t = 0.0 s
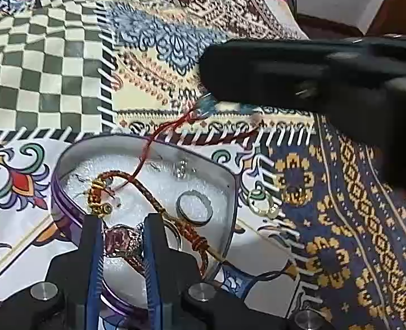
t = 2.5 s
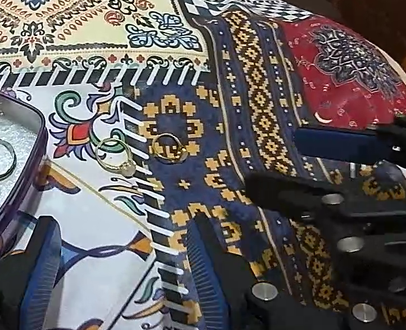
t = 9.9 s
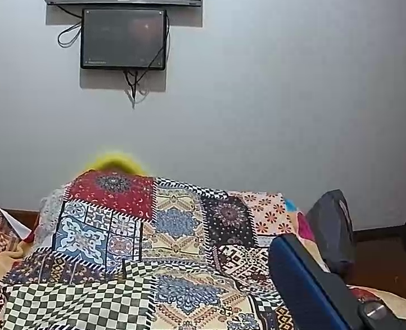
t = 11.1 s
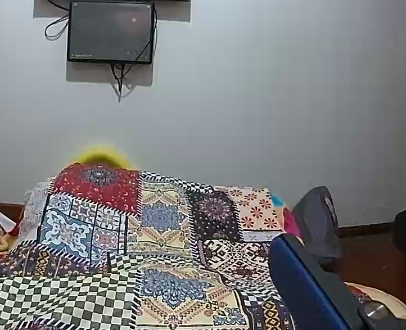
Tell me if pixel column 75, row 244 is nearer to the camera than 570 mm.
Nope.
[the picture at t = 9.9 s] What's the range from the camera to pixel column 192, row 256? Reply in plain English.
Pixel column 192, row 256 sits 837 mm from the camera.
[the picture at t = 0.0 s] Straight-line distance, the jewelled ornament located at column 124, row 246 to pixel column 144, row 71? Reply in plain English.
Straight-line distance, the jewelled ornament located at column 124, row 246 to pixel column 144, row 71: 142 mm.
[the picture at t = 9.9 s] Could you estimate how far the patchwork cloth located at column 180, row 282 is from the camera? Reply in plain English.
The range from the camera to the patchwork cloth located at column 180, row 282 is 599 mm.
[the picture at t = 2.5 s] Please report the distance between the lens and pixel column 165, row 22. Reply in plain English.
The distance between the camera and pixel column 165, row 22 comes out to 237 mm.
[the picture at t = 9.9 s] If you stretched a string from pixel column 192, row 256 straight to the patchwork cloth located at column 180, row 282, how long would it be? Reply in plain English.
The distance separating pixel column 192, row 256 and the patchwork cloth located at column 180, row 282 is roughly 238 mm.
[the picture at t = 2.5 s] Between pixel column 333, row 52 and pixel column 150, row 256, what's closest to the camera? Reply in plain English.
Between pixel column 150, row 256 and pixel column 333, row 52, the nearer to the camera turns out to be pixel column 150, row 256.
